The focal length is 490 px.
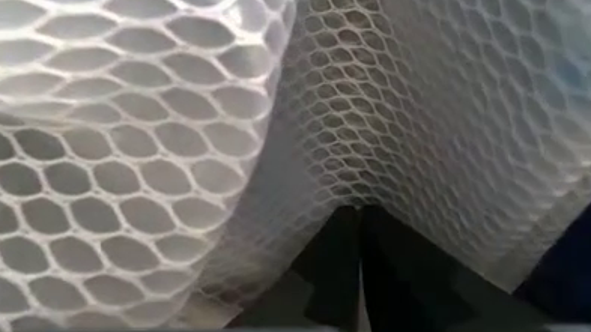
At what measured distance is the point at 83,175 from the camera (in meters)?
0.069

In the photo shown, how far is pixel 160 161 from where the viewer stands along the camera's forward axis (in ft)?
0.228

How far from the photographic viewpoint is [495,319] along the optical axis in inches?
2.33

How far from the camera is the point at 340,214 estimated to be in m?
0.099

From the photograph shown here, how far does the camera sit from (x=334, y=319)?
0.060 m

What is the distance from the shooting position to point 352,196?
4.56 inches

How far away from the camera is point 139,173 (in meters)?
0.070

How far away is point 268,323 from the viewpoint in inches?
2.34

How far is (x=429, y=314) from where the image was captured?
0.063m
